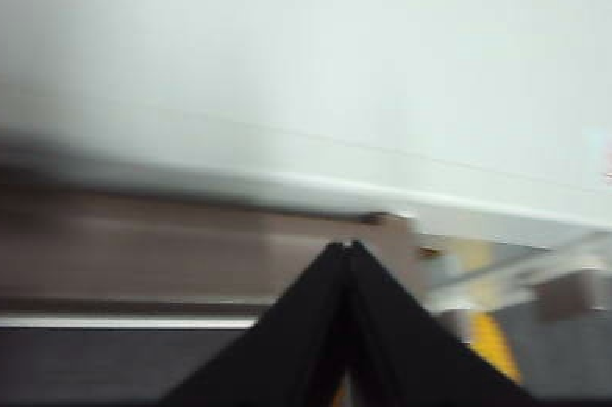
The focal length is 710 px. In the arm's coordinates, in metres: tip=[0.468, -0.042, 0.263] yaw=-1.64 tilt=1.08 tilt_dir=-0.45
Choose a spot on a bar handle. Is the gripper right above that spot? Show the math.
Bar handle: at (116, 247)
Spot straight below the gripper: (250, 345)
Offset right in the image ≈ -0.027 m
Offset up in the image ≈ 0.020 m
Image right, in the arm's axes = (cos(yaw), sin(yaw)) = (cos(-1.64), sin(-1.64)) = (-0.069, -0.998)
Image up, in the arm's axes = (-sin(yaw), cos(yaw)) = (0.998, -0.069)
Move = offset right × image right + offset up × image up = -0.027 × (-0.069, -0.998) + 0.020 × (0.998, -0.069) = (0.022, 0.026) m
New position = tip + move = (0.468, -0.042) + (0.022, 0.026) = (0.490, -0.016) m
Length of the move = √(0.022² + 0.026²) = 0.034 m
Lined up (within 0.02 m)? 0.034 ≥ 0.02, so no
